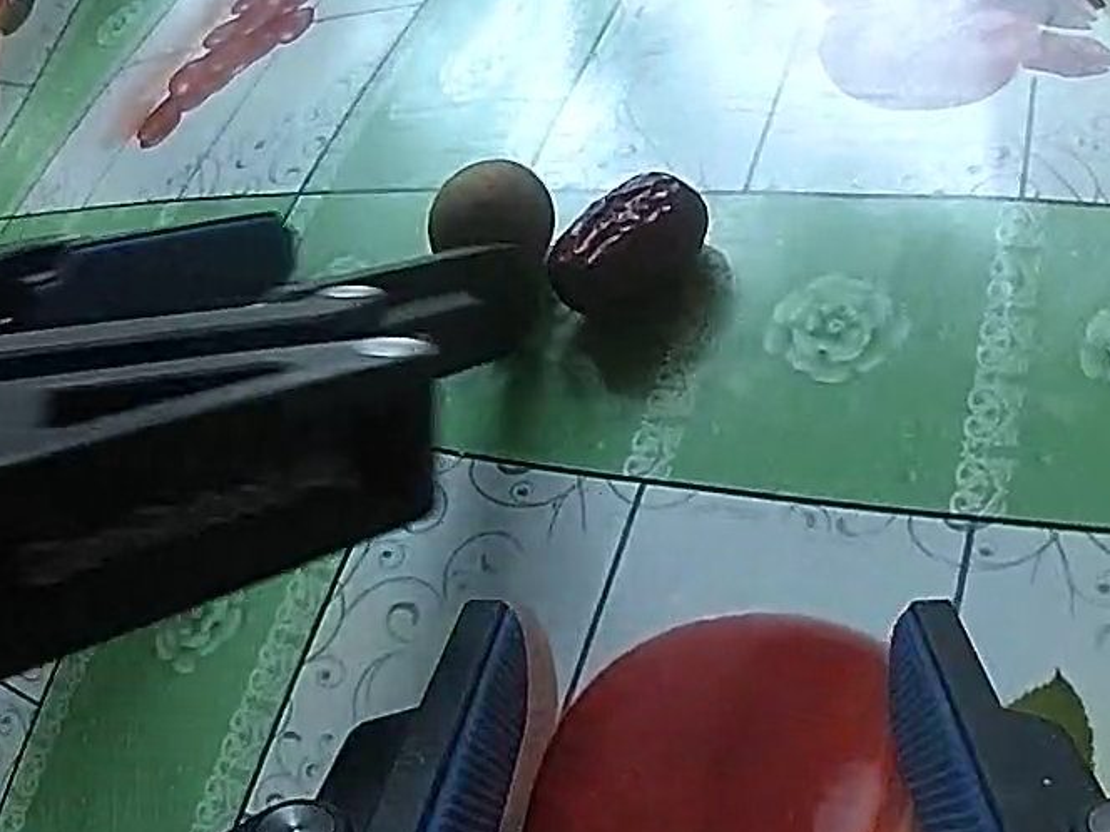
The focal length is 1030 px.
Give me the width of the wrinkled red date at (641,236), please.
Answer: 1.8 cm
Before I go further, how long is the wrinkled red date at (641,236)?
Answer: 2.9 cm
